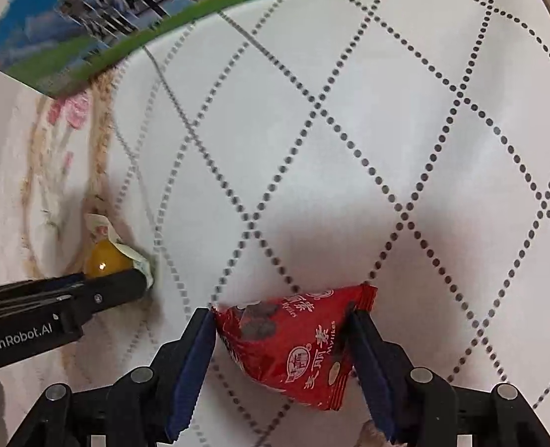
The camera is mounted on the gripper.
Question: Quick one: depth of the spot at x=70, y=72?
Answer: The spot at x=70, y=72 sits 0.194 m from the camera.

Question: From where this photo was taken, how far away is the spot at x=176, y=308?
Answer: The estimated depth of the spot at x=176, y=308 from the camera is 0.143 m.

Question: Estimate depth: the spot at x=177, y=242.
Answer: The range from the camera to the spot at x=177, y=242 is 0.144 m.

